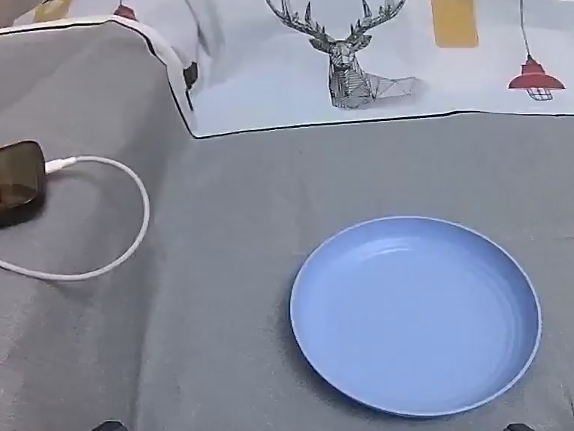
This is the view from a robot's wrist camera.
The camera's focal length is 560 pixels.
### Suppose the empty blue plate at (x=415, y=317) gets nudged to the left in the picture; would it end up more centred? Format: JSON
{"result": "yes"}

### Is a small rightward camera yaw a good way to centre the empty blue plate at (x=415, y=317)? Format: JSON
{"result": "yes"}

